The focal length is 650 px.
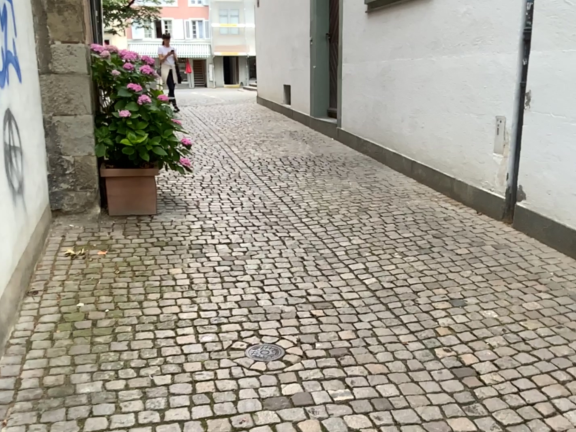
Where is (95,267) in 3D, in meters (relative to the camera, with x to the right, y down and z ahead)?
(-1.23, 0.33, 4.16)

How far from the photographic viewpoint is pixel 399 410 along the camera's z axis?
8.52 ft

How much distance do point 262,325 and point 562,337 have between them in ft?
4.98

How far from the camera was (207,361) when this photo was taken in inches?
117

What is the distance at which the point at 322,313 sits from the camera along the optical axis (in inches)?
139

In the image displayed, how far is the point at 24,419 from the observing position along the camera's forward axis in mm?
2449

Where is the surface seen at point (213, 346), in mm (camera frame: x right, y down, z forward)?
(-361, 632, 3113)

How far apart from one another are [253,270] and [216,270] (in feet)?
0.77

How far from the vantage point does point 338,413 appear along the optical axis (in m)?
2.56

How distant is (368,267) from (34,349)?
6.93 ft

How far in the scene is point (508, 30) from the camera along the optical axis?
4934 mm

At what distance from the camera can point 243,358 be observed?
3.00 meters

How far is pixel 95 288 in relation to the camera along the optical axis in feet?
12.5

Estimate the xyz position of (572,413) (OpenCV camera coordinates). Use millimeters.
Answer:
(1144, 795, 2542)

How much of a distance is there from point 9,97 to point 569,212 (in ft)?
11.6

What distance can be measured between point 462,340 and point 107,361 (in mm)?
1714

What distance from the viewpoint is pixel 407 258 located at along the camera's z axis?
4.36 m
